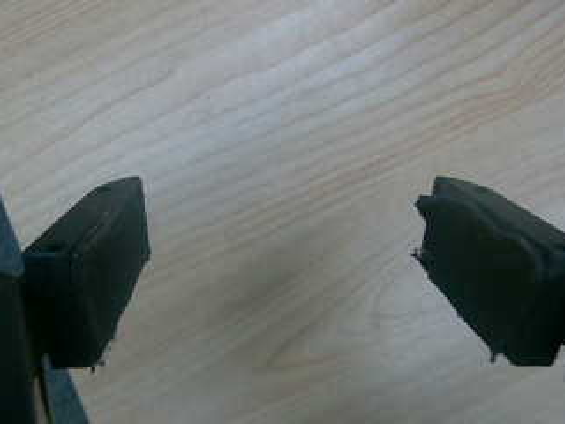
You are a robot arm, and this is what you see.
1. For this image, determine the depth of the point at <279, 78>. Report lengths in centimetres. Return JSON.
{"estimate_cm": 16.7}
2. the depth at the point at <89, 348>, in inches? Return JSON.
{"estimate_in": 2.8}
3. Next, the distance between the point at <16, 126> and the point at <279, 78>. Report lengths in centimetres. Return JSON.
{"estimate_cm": 11.7}
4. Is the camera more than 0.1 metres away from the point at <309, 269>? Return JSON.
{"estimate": true}
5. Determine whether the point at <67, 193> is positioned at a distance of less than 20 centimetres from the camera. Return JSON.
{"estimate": true}
